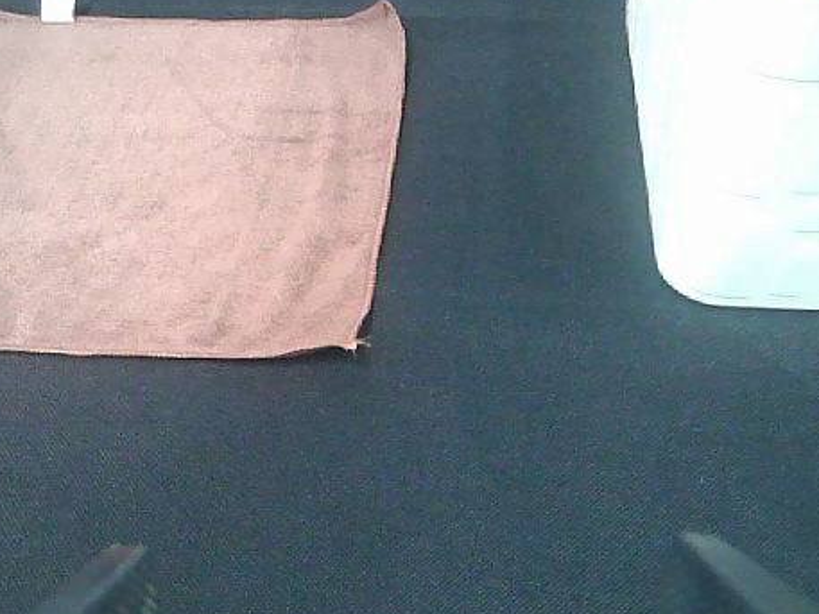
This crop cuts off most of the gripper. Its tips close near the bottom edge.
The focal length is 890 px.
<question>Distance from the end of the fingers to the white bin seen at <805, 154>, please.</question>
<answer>35.4cm</answer>
